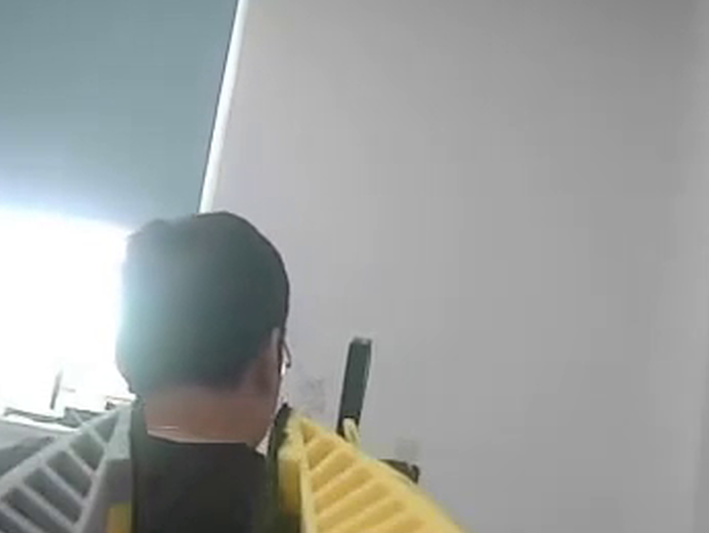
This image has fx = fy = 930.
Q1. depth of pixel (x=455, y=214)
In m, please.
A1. 1.887 metres

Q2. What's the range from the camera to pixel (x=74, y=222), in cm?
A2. 202.1 centimetres

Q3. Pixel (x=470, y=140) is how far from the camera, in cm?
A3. 191.6 centimetres

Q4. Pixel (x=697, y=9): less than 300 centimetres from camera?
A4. Yes

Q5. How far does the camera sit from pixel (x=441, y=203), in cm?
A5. 189.4 centimetres

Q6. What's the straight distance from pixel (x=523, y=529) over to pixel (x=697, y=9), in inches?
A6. 41.4 inches

